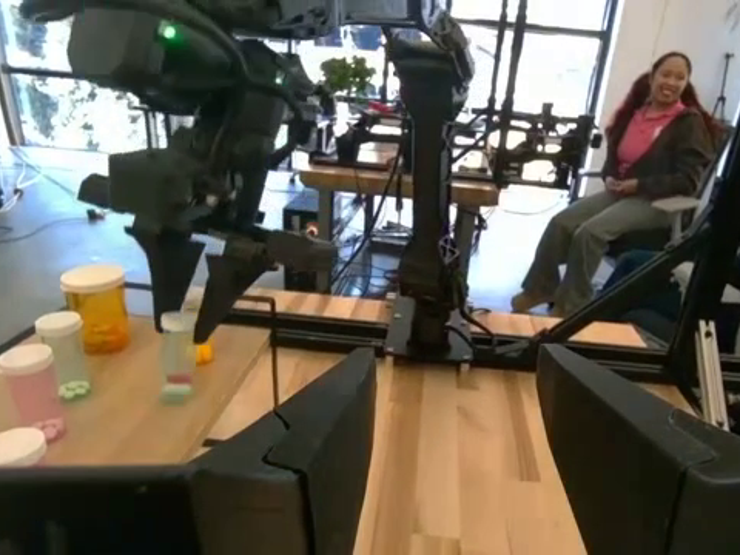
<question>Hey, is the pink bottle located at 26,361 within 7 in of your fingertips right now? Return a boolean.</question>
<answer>false</answer>
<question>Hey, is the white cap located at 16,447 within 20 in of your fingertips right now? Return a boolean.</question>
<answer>true</answer>
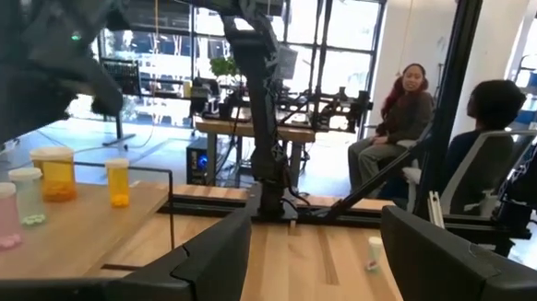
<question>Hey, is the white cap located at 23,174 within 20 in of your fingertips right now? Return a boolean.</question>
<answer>true</answer>
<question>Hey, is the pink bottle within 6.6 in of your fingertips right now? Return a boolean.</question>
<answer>false</answer>
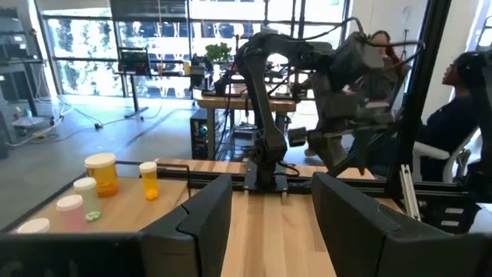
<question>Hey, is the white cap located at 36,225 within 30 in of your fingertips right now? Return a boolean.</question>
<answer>true</answer>
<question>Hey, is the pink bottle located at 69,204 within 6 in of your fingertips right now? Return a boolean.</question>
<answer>false</answer>
